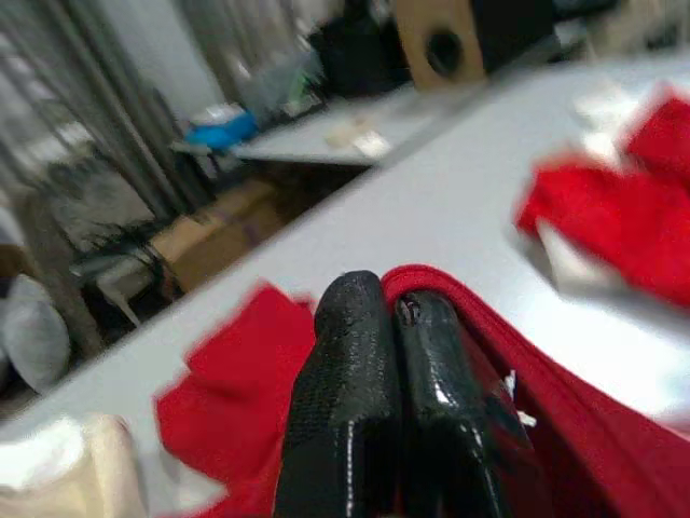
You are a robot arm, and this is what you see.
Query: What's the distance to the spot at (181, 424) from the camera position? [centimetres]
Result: The spot at (181, 424) sits about 37 centimetres away.
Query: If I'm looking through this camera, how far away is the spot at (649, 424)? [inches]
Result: The camera is 3 inches from the spot at (649, 424).
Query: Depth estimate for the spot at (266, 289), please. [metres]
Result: Somewhere near 0.45 metres.
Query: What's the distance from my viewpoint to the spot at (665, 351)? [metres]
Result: Approximately 0.28 metres.
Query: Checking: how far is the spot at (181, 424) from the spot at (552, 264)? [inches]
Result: approx 13 inches
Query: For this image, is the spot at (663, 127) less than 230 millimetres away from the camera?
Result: No
